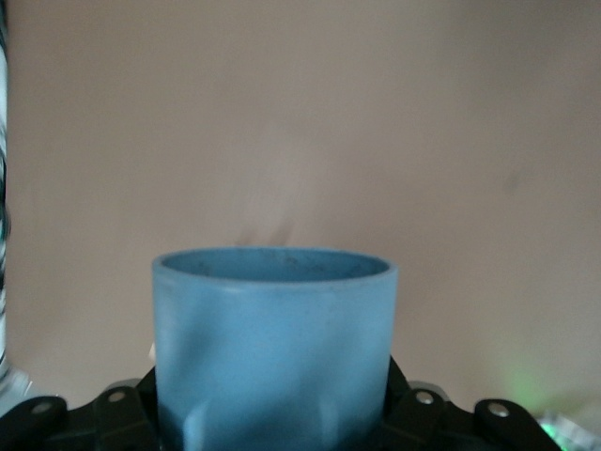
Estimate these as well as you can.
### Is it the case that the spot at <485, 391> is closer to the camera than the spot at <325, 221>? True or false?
False

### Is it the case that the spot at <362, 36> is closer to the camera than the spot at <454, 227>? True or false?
True

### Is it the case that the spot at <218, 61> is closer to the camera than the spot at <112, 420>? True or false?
False

